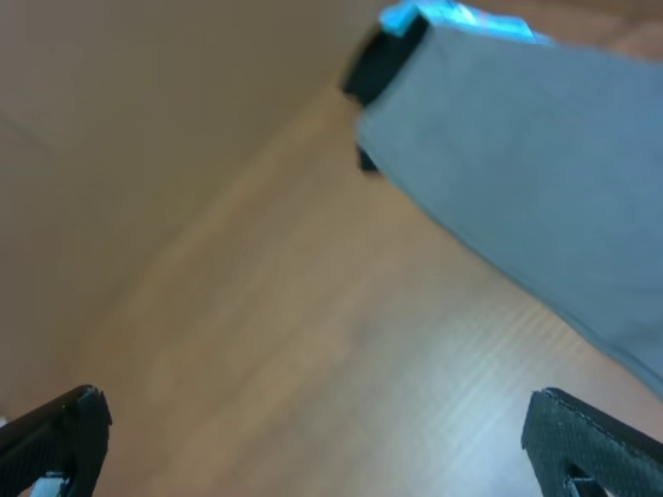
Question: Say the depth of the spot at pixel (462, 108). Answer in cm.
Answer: About 58.0 cm.

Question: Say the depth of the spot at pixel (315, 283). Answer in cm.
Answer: Maybe 62.2 cm.

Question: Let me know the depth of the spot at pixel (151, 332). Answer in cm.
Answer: I'd estimate 75.0 cm.

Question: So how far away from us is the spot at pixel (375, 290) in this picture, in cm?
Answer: 56.7 cm, roughly.

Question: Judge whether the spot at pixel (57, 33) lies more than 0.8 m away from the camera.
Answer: no

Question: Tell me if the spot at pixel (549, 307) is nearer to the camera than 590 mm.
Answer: yes

